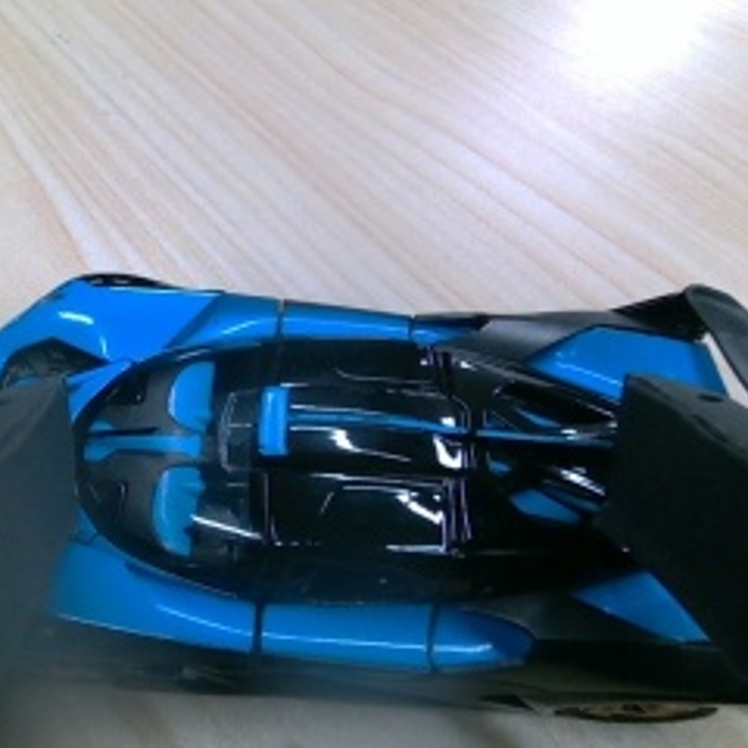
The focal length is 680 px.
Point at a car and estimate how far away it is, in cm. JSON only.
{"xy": [347, 459], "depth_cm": 9.7}
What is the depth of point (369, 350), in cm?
11.5
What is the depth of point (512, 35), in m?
0.223
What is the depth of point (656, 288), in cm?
16.4
